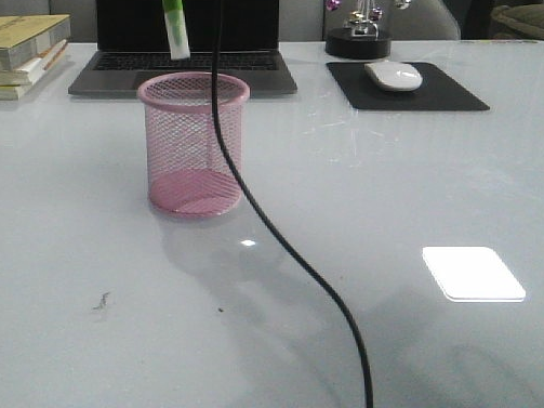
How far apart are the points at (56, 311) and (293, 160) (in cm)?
28.4
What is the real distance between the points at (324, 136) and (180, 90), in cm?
20.3
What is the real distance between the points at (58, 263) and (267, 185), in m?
0.20
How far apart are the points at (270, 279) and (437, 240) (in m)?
0.14
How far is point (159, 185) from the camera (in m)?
0.43
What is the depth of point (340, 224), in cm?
42.9
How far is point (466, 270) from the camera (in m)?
0.37
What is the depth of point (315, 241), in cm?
40.8
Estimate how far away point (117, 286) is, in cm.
36.2
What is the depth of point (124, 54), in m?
0.88
